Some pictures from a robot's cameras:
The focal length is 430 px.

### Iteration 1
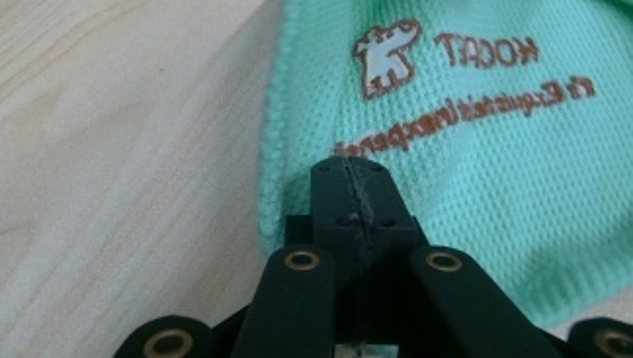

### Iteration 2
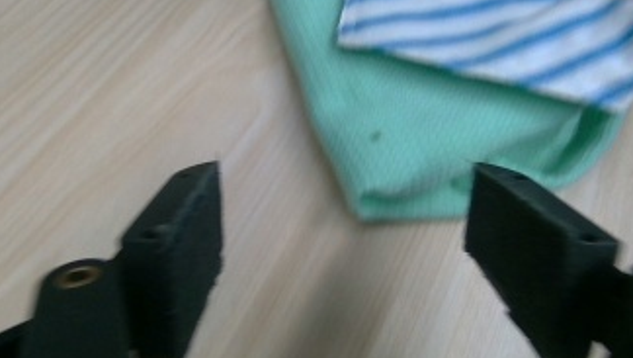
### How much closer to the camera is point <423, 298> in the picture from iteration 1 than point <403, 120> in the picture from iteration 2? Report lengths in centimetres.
8.0 cm

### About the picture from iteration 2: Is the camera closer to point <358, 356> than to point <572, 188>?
Yes

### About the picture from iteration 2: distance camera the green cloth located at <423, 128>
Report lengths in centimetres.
14.6 cm

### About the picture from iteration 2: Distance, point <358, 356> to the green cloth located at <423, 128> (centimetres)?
7.7 cm

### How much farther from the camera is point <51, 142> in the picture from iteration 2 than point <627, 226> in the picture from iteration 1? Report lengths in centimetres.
4.7 cm

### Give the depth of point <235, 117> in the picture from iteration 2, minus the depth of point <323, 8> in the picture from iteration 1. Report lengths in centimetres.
4.5 cm

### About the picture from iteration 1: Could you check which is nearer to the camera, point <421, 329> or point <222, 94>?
Point <421, 329>

